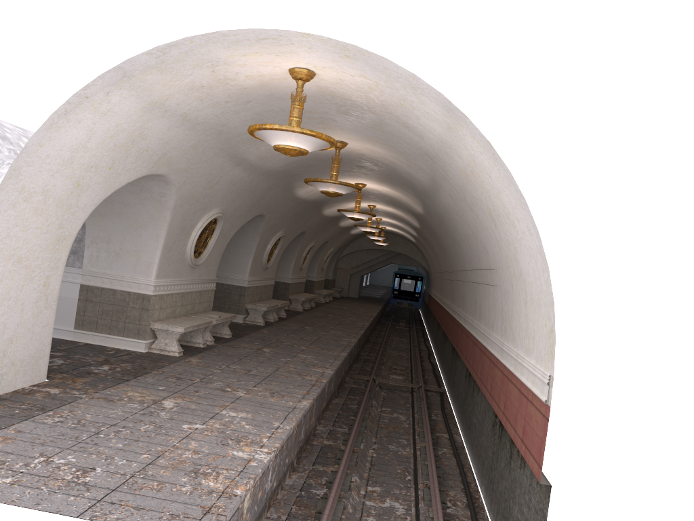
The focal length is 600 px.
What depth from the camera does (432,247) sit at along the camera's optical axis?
21620mm

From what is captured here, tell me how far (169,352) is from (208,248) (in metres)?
2.70

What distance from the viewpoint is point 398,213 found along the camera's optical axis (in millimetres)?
20098

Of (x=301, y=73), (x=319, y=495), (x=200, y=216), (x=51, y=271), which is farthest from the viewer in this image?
(x=200, y=216)

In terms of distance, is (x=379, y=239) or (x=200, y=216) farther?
(x=379, y=239)

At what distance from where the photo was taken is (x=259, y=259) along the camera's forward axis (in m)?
16.8

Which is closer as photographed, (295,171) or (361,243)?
(295,171)

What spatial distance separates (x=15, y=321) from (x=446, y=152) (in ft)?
17.4

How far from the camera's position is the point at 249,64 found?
6518 mm

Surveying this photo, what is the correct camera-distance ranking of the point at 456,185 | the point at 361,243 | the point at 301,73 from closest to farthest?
the point at 301,73 → the point at 456,185 → the point at 361,243

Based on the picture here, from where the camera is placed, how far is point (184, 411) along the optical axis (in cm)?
695

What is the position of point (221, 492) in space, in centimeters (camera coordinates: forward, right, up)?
(480, -100, -186)

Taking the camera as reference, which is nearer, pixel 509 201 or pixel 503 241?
pixel 509 201

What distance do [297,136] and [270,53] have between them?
885mm

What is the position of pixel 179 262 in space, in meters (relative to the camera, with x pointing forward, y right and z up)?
(11.10, -3.09, -0.03)

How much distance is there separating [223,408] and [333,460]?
2526mm

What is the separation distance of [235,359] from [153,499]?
20.4 feet

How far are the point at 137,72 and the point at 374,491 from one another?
6165mm

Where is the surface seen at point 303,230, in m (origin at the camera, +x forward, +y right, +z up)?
(20.22, -1.47, 1.01)

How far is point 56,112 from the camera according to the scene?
5.79 m

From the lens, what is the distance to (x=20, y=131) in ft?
41.0

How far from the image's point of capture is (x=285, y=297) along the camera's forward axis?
2209 cm

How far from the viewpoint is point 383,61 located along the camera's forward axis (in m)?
5.58
